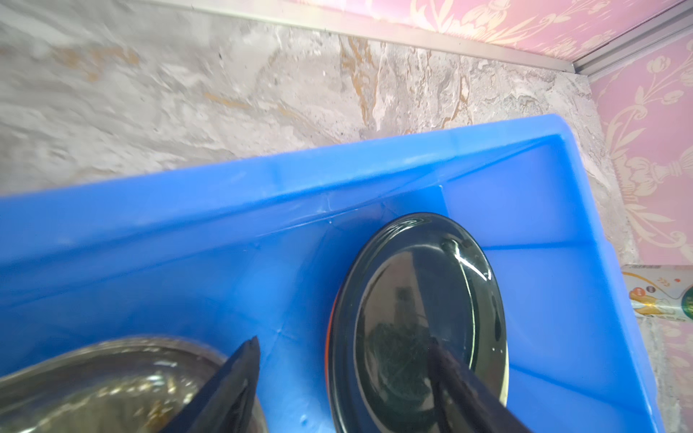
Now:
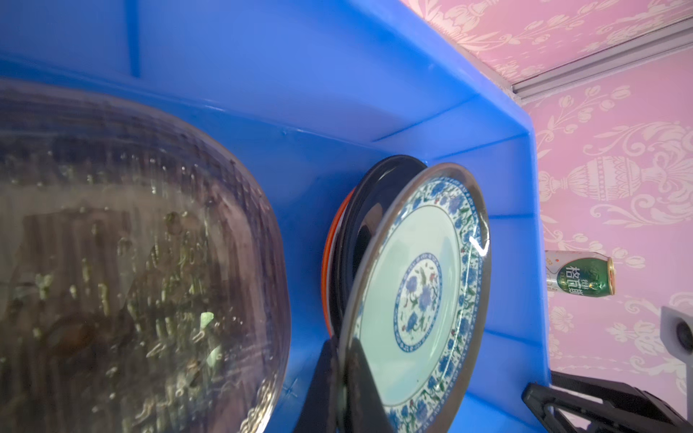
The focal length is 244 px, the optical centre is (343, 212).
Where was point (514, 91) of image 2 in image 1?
[576, 70]
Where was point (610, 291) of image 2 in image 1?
out of view
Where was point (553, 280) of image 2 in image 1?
[676, 307]
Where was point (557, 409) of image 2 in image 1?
out of view
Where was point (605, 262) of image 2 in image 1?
out of view
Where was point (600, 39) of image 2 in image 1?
out of view
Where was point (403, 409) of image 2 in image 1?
out of view
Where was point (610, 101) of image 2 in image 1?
out of view
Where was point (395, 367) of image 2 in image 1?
out of view
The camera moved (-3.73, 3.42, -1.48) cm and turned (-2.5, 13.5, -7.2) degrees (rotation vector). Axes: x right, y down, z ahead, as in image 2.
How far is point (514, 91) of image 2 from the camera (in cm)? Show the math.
Match in image 1: (576, 70)
Lens distortion: small, but non-square pixels can throw off triangulation
Depth by eye ≈ 54.7 cm
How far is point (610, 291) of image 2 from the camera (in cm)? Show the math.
Match in image 1: out of view, so can't triangulate
Depth by eye ≈ 35.9 cm
